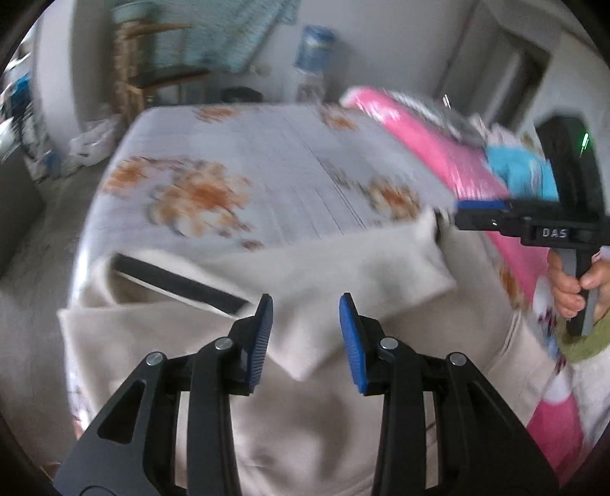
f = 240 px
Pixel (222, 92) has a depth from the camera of 50.5 inches.
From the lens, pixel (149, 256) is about 5.9 inches away.
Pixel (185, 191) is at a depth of 9.9 inches.
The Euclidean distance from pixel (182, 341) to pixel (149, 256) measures 2.7 inches.
